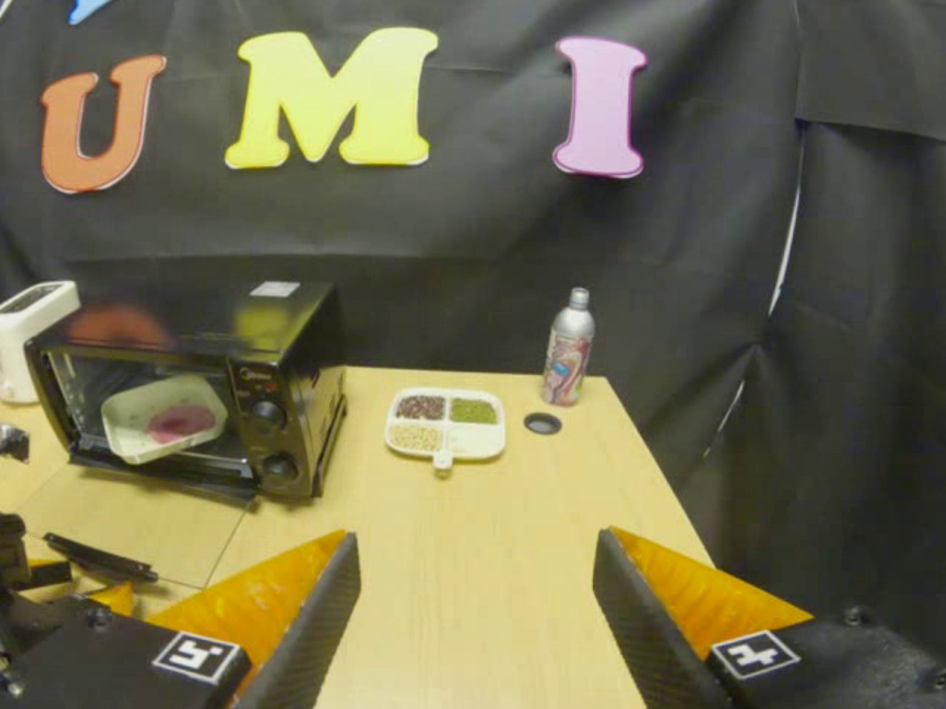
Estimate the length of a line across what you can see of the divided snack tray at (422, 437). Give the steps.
Real span ≈ 15.6 cm
Edge pixels: (384, 428), (503, 428)
Span in the image = 503 - 384 = 119 px
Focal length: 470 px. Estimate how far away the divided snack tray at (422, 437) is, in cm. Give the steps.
Distance = focal length × real span / span in the image = 470 × 15.6 / 119 = 61.6 cm
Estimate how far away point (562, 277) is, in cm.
78.4
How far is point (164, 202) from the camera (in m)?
0.669
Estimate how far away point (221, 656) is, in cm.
6.3
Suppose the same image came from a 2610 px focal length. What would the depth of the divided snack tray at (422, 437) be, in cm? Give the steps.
Distance = focal length × real span / span in the image = 2610 × 15.6 / 119 = 342.2 cm
